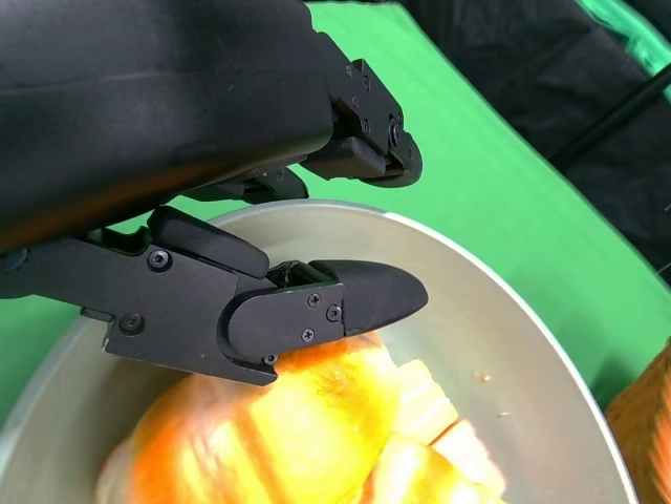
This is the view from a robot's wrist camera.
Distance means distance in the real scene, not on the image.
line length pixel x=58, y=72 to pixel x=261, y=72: 1.5 inches
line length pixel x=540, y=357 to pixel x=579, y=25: 25.4 inches
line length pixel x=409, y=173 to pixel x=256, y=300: 3.5 inches
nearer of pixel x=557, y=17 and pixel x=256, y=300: pixel x=256, y=300
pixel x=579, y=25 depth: 24.7 inches
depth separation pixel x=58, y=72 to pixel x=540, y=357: 5.5 inches
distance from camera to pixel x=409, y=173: 6.6 inches
